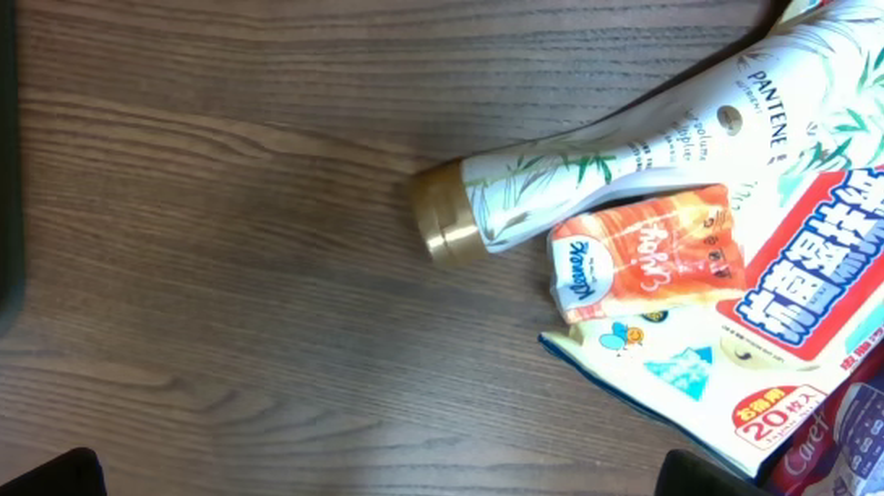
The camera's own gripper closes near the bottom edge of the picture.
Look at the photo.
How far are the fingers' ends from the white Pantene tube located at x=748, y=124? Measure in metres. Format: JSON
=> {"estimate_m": 0.205}
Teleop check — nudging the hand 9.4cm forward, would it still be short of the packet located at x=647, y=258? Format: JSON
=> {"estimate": true}
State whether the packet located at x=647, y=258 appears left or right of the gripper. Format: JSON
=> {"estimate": "right"}
